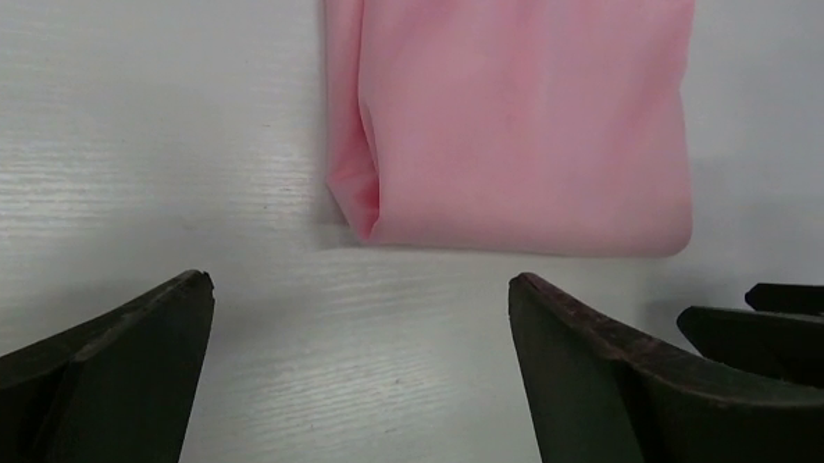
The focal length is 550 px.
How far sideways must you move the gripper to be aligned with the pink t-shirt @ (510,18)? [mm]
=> About 62 mm to the right, I think.
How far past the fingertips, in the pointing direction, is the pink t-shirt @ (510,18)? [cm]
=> Around 13.7 cm forward.
